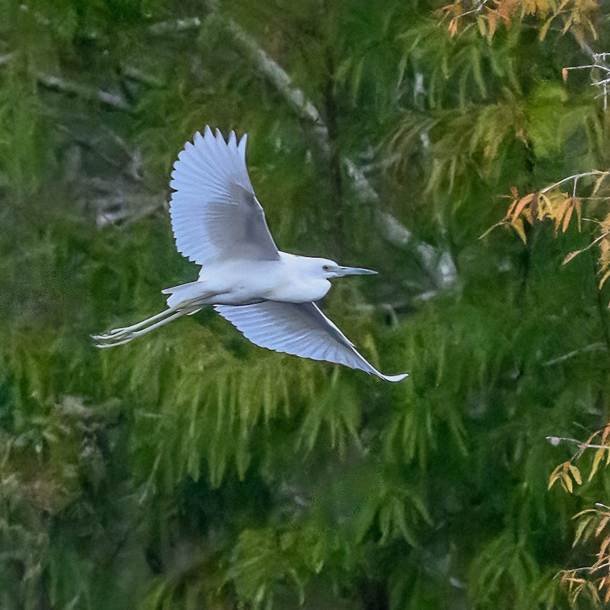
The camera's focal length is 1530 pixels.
<question>How far is the white heron at pixel [243, 263] from me, looking through this camera?
(1) 10.2 feet (2) 24.1 feet (3) 15.7 feet</question>
<answer>1</answer>
